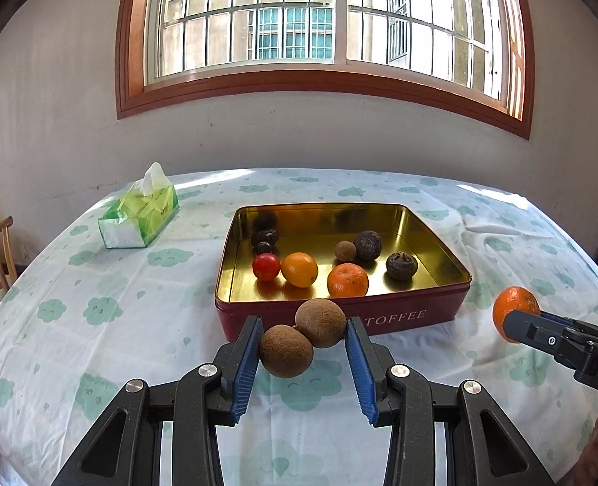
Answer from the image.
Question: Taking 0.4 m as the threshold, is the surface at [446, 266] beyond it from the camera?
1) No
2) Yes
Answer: 1)

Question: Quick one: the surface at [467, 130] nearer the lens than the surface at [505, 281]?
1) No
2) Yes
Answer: 1)

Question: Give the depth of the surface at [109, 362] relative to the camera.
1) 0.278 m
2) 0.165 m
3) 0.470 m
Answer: 2)

